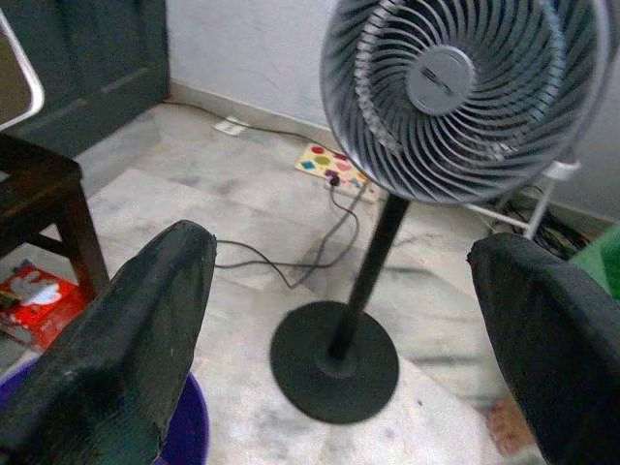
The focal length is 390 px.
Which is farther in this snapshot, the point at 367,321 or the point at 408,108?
the point at 367,321

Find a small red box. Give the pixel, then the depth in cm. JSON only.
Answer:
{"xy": [28, 294], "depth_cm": 75.9}

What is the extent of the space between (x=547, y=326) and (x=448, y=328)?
1.007 meters

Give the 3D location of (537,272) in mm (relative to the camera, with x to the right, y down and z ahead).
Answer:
(44, 9, 74)

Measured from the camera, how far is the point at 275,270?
103.5 cm

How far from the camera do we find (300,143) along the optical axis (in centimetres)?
147.3

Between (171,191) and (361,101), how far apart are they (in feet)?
2.941

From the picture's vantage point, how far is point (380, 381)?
33.29 inches

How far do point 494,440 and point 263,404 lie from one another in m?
0.493

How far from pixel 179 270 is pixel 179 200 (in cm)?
115.5

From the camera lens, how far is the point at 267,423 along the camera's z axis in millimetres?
767

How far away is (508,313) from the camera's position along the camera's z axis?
3.31 inches

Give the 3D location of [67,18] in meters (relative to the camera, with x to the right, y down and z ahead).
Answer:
(-0.623, -0.545, 1.024)

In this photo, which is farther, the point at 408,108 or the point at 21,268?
the point at 21,268

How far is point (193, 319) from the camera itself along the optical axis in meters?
0.086

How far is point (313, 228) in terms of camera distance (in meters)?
1.171

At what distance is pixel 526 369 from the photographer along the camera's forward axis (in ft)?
0.257
